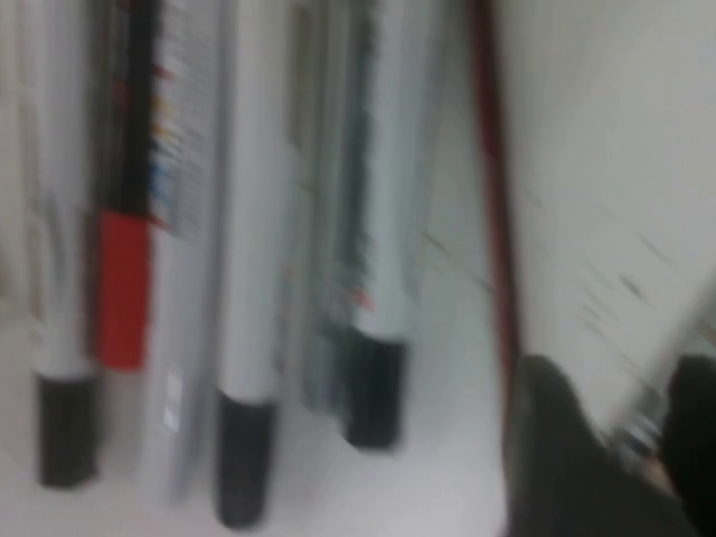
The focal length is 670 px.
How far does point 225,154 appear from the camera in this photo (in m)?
0.177

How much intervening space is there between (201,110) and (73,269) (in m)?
0.052

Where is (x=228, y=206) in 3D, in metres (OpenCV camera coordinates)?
(-0.032, -0.019, 0.180)

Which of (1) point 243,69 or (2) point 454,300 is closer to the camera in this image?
(1) point 243,69

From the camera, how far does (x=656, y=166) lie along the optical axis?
0.193 metres

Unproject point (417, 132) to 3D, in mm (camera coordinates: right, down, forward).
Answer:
(19, -39, 184)

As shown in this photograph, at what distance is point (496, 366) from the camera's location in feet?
0.669

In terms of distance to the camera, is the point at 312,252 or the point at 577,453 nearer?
the point at 577,453

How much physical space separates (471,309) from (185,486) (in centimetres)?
10.0

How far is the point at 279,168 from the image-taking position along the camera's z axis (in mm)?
179

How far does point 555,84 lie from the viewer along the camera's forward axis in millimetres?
189

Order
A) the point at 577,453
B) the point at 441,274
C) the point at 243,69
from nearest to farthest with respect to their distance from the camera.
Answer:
1. the point at 577,453
2. the point at 243,69
3. the point at 441,274

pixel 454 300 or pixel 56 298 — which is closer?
pixel 56 298

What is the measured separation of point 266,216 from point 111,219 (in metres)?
0.040

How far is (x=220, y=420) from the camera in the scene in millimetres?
194

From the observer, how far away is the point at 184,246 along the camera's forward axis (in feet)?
0.589

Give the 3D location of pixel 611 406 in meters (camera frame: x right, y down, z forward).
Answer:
(0.080, 0.040, 0.207)

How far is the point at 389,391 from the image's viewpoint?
188mm

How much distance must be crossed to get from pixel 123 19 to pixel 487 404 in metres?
0.146

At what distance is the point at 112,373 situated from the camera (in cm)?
20.1

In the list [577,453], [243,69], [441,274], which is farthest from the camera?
[441,274]

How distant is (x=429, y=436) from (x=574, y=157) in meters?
0.093

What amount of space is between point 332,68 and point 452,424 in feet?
0.363
